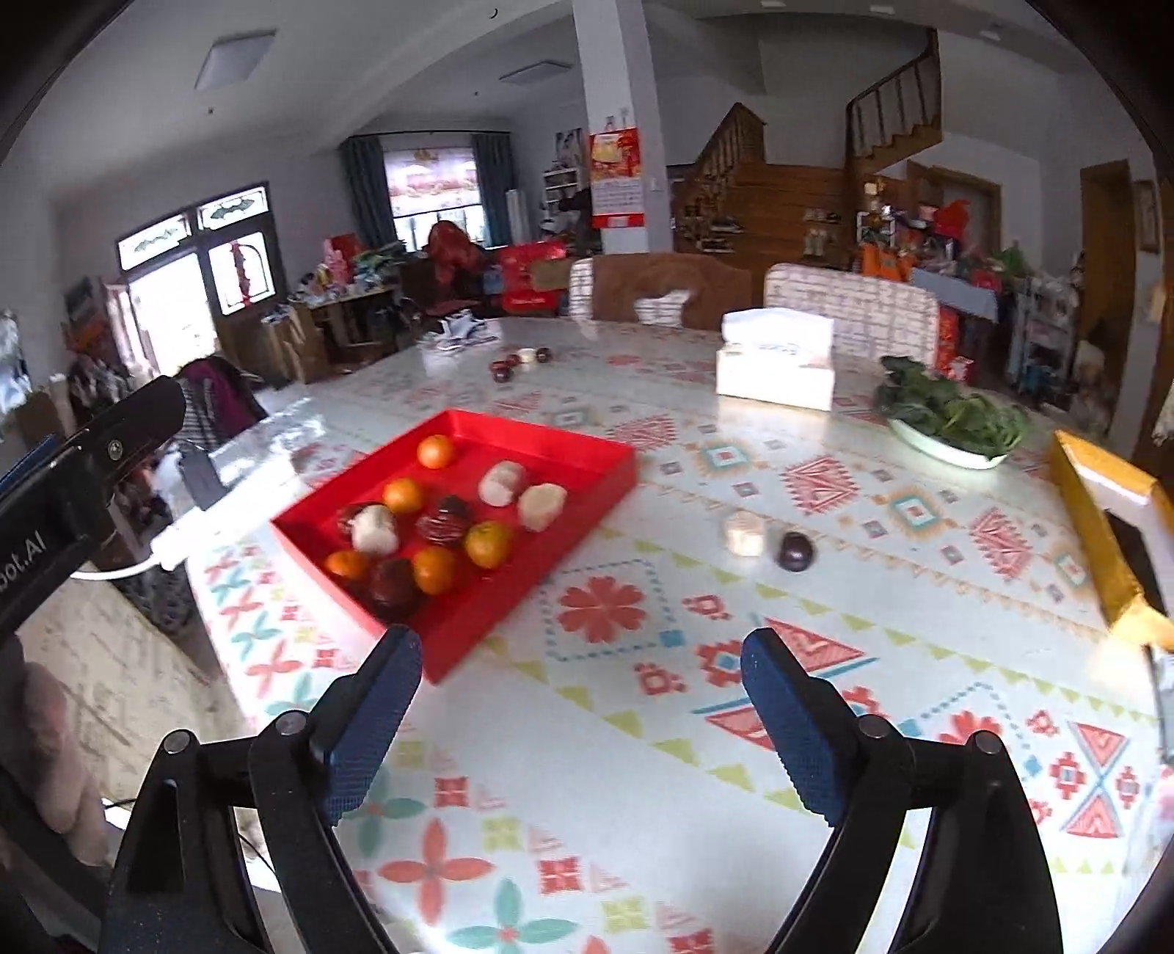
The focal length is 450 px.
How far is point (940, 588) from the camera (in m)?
0.23
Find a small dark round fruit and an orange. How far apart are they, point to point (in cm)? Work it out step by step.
Small dark round fruit: at (797, 551), depth ≈ 25.9 cm
Orange: at (434, 568), depth ≈ 26.9 cm
Gap across the image ≈ 22.8 cm
Depth gap = 26.9 - 25.9 = 1.0 cm
Straight-line distance = √(gap across the image² + depth gap²) = √(22.8² + 1.0²) = 22.8 cm
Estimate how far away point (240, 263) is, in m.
3.35
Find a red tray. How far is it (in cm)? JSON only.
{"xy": [299, 528], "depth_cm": 35.3}
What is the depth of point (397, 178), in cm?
444.1
